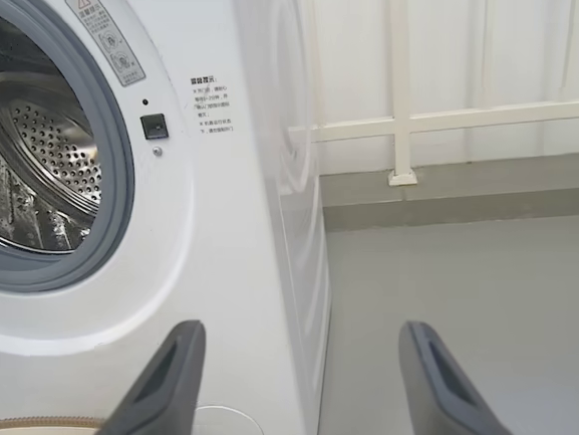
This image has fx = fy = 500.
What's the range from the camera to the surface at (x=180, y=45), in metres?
The camera is 0.389 m from the surface at (x=180, y=45).

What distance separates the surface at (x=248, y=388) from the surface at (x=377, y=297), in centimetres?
Estimated: 45.6 cm.

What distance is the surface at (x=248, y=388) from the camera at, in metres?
I'd estimate 0.518 m.

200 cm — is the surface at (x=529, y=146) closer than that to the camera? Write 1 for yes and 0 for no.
1

